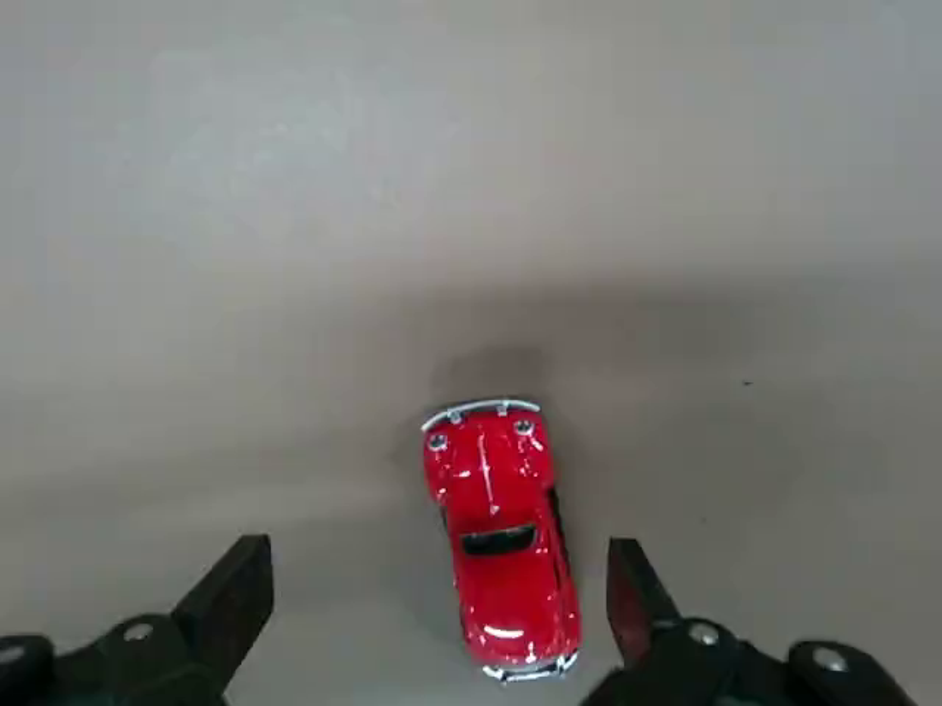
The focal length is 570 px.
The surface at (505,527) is 3.1 cm above the work surface.
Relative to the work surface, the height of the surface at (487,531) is 3.2 cm.
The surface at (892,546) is 0.0 cm above the work surface.
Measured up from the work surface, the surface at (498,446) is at 2.2 cm.
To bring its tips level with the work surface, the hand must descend 6.8 cm.
